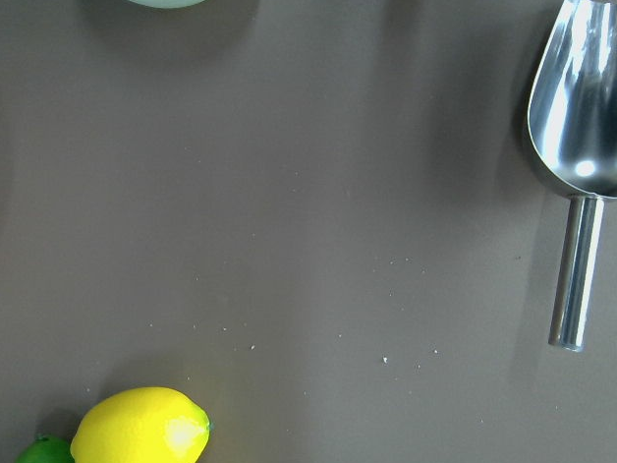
Q: how far away is pixel (505,99) from the camera in this shot
Options: 0.178 m | 1.080 m | 0.592 m | 0.325 m
A: 0.325 m
Q: Give me the range from the camera to pixel (569,59).
Options: 0.085 m | 0.161 m | 0.045 m | 0.306 m
A: 0.306 m
Q: What depth does the camera see pixel (140,47) at?
Options: 0.336 m | 0.179 m
A: 0.336 m
Q: distance camera pixel (131,157)
Options: 0.098 m | 0.053 m | 0.338 m | 0.182 m
A: 0.338 m
Q: How far into the scene is pixel (465,180), counting from the camera?
Options: 0.328 m | 0.493 m
A: 0.328 m
Q: Give the depth of pixel (242,313) relative to the camera.
Options: 0.339 m | 0.530 m
A: 0.339 m
Q: How far is pixel (9,180) from where the picture was taken?
Options: 0.558 m | 0.343 m | 0.211 m | 0.907 m
A: 0.343 m
Q: Taking depth into account, what's the distance between pixel (140,47) and pixel (9,180)?
Options: 0.141 m | 0.080 m
A: 0.141 m
